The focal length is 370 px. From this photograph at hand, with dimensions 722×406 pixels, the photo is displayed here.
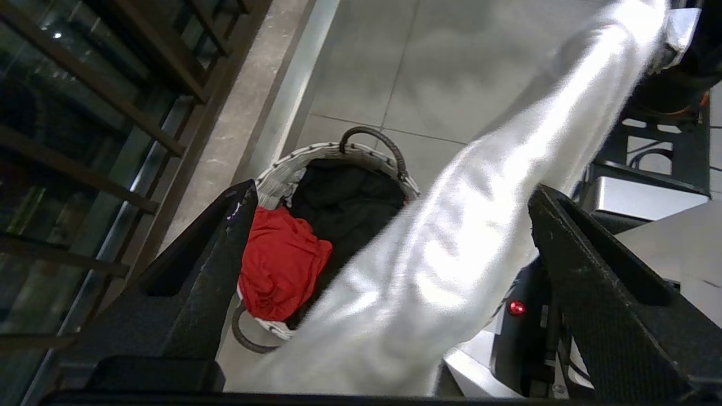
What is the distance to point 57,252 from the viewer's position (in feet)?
1.941

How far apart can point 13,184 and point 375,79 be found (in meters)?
0.908

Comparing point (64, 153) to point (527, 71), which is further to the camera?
point (527, 71)

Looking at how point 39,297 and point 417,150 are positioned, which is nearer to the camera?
point 39,297

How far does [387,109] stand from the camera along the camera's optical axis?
3.656 feet

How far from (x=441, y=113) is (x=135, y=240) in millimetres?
851

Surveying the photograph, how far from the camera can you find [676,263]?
32.5 centimetres

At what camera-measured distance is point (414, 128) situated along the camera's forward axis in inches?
42.64

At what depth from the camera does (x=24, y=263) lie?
1.881ft

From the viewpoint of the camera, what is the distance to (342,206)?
0.709 meters

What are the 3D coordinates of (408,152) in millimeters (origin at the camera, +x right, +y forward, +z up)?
(131, 1059, 160)

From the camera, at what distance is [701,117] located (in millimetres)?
527

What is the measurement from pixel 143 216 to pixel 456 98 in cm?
87.8

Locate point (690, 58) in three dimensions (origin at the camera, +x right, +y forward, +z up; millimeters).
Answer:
(404, 452, 185)

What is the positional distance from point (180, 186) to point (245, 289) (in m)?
0.296

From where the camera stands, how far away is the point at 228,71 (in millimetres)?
838

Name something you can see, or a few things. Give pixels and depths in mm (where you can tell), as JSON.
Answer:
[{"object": "garment", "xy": [451, 237]}, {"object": "red cloth", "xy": [282, 265], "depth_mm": 646}, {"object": "laundry basket", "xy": [316, 155], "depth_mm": 734}]

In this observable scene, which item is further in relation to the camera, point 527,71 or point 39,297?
point 527,71
